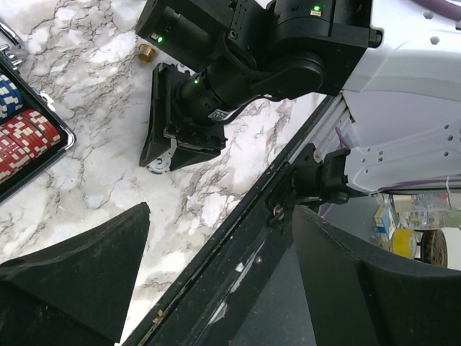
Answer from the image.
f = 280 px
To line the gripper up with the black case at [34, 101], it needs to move 7 in left.
